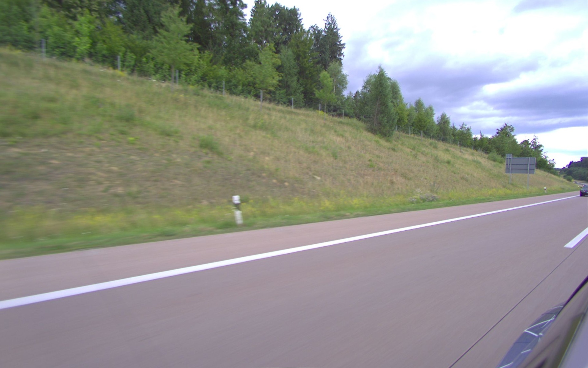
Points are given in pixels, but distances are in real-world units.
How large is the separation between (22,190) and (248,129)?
1559 cm

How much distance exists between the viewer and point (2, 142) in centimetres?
1226

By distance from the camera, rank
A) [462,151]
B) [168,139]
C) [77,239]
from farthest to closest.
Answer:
[462,151], [168,139], [77,239]

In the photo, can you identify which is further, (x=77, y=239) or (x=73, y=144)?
(x=73, y=144)

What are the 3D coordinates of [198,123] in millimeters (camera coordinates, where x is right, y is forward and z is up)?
(-6555, 21821, 3927)

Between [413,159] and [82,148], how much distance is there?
113 ft

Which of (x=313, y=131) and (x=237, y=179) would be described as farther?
(x=313, y=131)

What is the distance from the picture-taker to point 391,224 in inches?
418

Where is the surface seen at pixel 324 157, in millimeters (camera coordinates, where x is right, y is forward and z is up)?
(2805, 24853, 1805)

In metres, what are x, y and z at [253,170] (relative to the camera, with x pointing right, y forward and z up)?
(-2.17, 18.04, 0.58)

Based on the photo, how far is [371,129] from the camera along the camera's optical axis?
44601mm

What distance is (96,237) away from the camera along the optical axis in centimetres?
745

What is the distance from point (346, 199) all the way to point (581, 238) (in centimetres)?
1120

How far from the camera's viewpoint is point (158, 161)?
15.2 m

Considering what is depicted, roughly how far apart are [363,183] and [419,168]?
14688 millimetres

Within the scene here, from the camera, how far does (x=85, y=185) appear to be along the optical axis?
11713 millimetres

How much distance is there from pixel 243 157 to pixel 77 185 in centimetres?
943

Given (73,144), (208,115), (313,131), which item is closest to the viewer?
(73,144)

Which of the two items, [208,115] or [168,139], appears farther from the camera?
[208,115]

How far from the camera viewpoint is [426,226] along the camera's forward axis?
1002 cm

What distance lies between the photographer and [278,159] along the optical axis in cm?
2132

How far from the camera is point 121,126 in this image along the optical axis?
17007 millimetres

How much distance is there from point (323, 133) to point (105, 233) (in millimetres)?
25911
